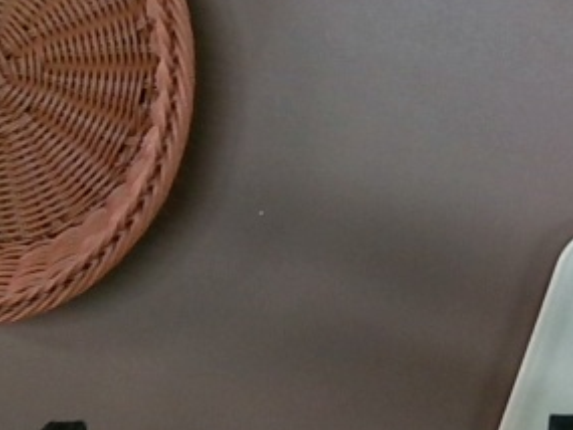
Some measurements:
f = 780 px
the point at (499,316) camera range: 44.8 cm
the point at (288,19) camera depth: 45.3 cm
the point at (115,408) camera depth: 51.3 cm
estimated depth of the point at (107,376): 51.1 cm
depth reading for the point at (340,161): 45.7 cm
